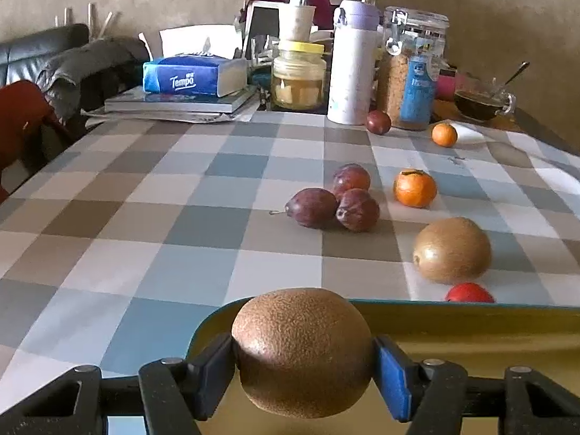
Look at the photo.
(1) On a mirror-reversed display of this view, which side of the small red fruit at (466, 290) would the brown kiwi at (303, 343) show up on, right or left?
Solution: Right
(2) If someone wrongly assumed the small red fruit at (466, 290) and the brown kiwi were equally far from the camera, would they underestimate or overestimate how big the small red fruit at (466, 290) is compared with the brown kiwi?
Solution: Underestimate
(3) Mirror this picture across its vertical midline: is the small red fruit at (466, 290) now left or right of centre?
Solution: Left
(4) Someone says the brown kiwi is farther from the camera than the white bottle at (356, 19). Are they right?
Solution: No
